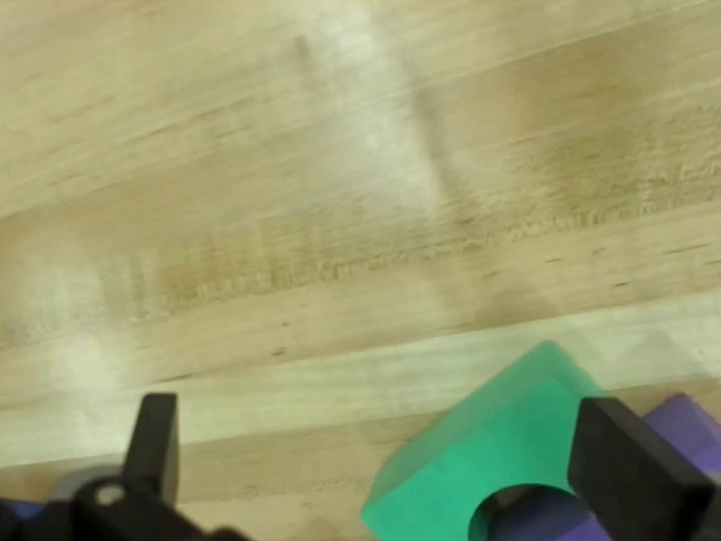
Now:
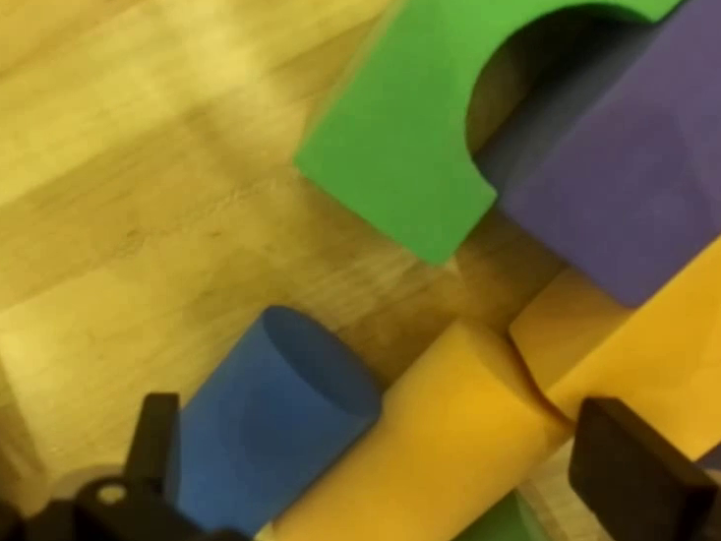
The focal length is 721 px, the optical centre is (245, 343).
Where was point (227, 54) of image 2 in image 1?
[340, 405]
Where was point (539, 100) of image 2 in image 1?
[533, 503]
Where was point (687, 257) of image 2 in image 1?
out of view
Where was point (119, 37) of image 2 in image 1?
[274, 376]
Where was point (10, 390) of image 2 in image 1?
out of view
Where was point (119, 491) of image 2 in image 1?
on the gripper
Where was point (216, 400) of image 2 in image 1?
out of view
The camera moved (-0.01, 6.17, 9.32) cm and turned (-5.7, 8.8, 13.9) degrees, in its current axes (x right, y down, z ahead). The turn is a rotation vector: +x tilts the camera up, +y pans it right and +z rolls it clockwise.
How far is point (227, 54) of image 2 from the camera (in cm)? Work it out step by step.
Same point in image 1: (340, 405)
Lens distortion: small
Corrected for the turn = (340, 405) rotated by (5.7, -8.8, -13.9) degrees = (233, 322)
Parallax in y = 322 - 54 = 268 px
Pixels from centre = 322 - 343 = -21 px
Depth = (focal length · move down - pixels from centre · move ahead) / parallax = (721 · 6.17 - (-21) · 9.32) / 268 = (4448.57 - (-195.72)) / 268 = 4644.29 / 268 = 17.3 cm
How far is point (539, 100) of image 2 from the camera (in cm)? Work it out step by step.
Same point in image 1: (533, 503)
Lens distortion: small
Corrected for the turn = (533, 503) rotated by (5.7, -8.8, -13.9) degrees = (429, 368)
Parallax in y = 368 - 100 = 268 px
Pixels from centre = 368 - 343 = 25 px
Depth = (focal length · move down - pixels from centre · move ahead) / parallax = (721 · 6.17 - 25 · 9.32) / 268 = (4448.57 - 233) / 268 = 4215.57 / 268 = 15.7 cm
